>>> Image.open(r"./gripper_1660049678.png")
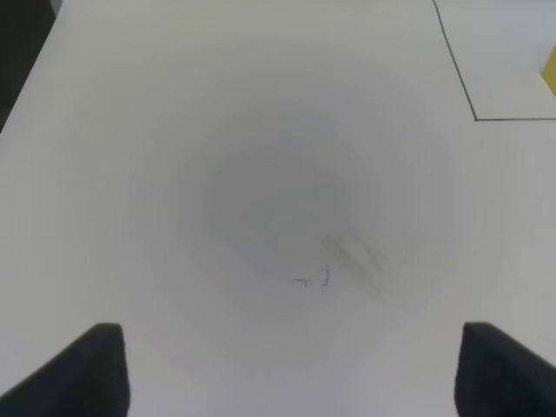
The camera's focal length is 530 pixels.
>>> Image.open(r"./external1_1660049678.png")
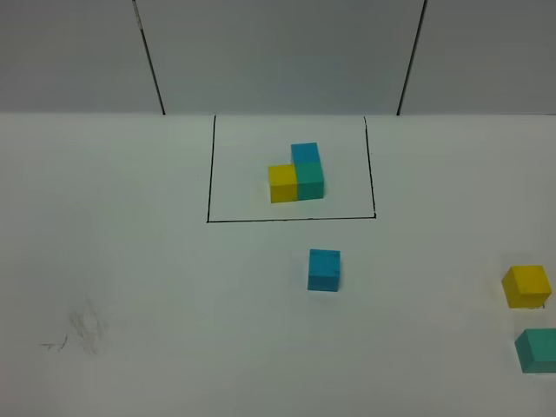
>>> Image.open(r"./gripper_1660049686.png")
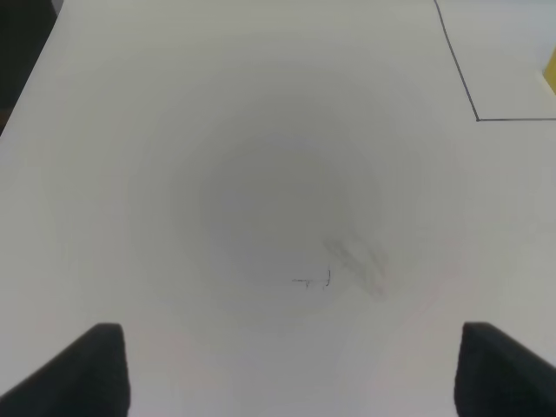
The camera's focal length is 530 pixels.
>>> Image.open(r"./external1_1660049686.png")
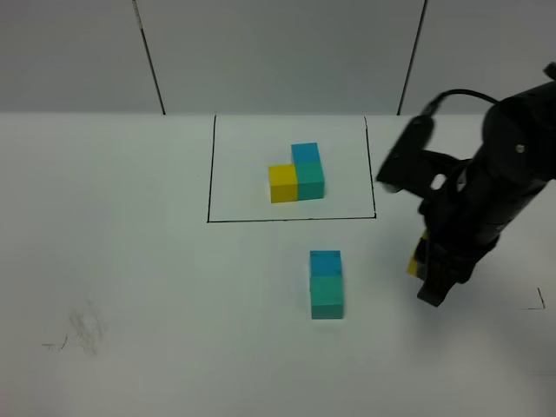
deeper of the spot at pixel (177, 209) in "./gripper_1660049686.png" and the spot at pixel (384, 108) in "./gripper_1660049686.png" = spot at pixel (384, 108) in "./gripper_1660049686.png"
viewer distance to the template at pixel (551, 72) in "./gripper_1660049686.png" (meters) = 0.55
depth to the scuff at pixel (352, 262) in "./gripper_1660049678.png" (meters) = 0.42
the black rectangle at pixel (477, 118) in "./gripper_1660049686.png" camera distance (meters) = 0.51
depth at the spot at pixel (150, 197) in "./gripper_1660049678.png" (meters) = 0.46
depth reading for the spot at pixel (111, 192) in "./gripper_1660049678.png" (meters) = 0.46
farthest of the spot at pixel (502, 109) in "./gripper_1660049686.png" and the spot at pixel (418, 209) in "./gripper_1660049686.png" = spot at pixel (502, 109) in "./gripper_1660049686.png"
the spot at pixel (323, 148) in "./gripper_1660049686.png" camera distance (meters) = 0.49
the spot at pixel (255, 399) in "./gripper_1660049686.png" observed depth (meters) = 0.35
